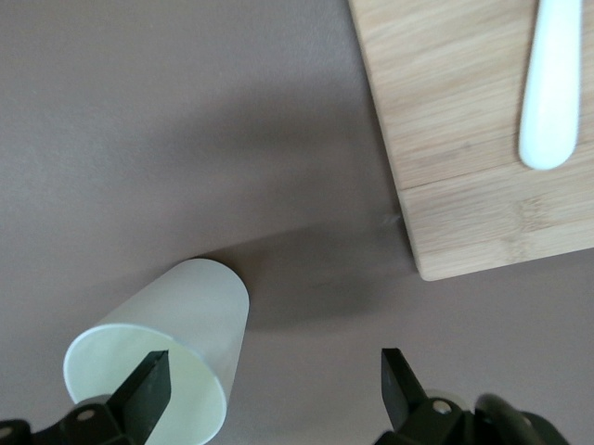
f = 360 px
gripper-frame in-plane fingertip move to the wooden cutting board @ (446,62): right by 7.5 centimetres; up by 13.0 centimetres
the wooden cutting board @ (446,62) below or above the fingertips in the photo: above
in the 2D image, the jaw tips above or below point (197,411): above
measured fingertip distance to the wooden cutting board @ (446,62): 15.0 centimetres
